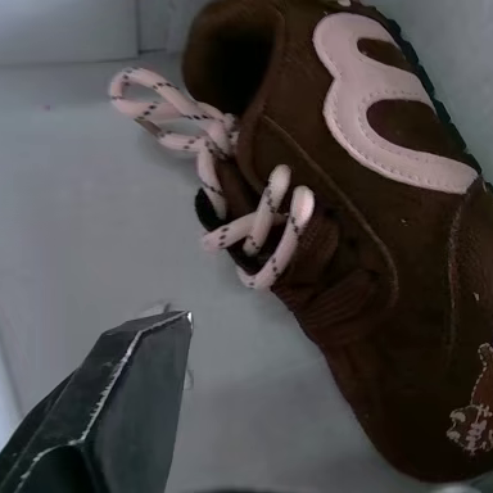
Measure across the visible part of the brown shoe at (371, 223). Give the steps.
Real size ≈ 6.6 cm
Edge pixels: (271, 287), (471, 160)
Apparent size = √((471 − 271)² + (287 − 160)²) = 237 px
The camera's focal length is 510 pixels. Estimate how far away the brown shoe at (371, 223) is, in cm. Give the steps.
Distance from the camera = focal length × real size ÷ apparent size = 510 × 6.6 ÷ 237 = 14.2 cm
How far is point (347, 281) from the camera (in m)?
0.134
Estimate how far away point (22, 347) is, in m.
0.144
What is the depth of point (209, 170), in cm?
14.5
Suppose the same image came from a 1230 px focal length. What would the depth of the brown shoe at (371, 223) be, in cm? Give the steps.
Distance from the camera = focal length × real size ÷ apparent size = 1230 × 6.6 ÷ 237 = 34.3 cm
